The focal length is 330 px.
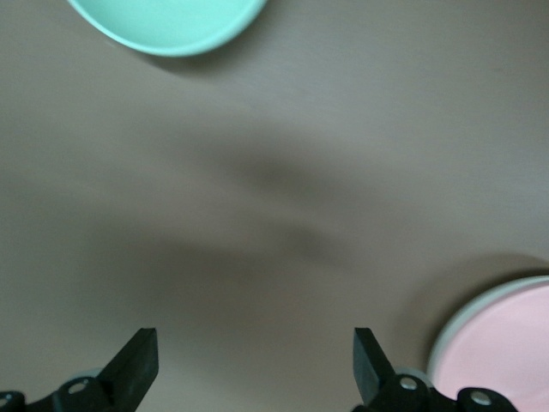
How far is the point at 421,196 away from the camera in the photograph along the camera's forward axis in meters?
0.29

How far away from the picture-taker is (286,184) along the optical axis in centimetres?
28.7

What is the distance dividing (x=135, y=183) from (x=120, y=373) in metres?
0.20

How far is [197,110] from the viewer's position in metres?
0.27

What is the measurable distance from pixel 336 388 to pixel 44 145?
366 mm

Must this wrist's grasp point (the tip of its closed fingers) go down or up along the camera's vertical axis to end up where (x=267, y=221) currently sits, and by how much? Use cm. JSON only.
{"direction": "up", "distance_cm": 5.1}

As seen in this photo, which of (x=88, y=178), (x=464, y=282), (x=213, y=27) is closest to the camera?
(x=213, y=27)

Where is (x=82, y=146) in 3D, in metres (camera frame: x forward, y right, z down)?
(0.275, -0.162, -0.053)

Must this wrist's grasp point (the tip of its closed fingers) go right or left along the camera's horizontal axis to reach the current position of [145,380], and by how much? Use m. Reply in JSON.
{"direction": "left", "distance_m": 0.044}

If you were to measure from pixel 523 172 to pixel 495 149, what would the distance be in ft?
0.11

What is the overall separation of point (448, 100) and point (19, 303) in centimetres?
43.1

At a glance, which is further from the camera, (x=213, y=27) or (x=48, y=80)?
(x=48, y=80)

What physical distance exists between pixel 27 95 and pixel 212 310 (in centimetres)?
24.1

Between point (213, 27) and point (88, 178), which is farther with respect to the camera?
point (88, 178)

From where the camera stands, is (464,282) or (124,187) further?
(464,282)

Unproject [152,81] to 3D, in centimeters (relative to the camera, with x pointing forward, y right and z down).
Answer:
(26.0, -9.8, -10.1)

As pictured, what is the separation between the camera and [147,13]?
231mm

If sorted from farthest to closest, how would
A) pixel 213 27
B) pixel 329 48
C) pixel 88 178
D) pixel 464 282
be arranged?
1. pixel 464 282
2. pixel 88 178
3. pixel 329 48
4. pixel 213 27

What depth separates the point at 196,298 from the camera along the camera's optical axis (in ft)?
1.05

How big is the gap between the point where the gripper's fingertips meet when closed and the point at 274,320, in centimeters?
17.2

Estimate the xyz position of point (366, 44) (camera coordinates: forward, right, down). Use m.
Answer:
(0.252, 0.068, -0.126)

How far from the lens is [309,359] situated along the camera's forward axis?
344 mm

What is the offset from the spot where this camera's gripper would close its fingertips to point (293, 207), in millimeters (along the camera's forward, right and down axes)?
(129, 25, -64)

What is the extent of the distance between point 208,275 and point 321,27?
0.23 meters

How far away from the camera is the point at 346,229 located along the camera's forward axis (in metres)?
0.30

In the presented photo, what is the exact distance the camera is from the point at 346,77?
10.22 inches

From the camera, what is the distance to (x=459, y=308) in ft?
1.07
